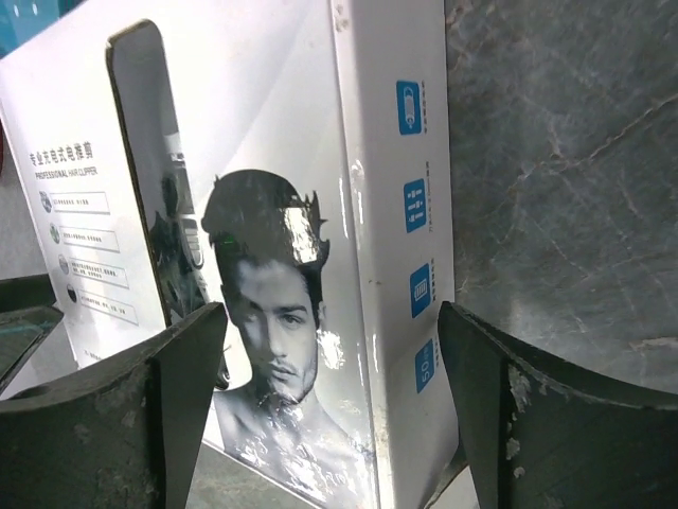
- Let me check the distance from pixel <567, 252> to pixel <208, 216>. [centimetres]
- 12.8 centimetres
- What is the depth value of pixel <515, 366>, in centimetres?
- 8.9 centimetres
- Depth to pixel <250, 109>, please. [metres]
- 0.126 metres
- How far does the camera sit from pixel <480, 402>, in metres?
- 0.108 metres
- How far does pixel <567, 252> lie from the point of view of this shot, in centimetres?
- 14.0 centimetres
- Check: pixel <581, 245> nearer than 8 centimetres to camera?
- no
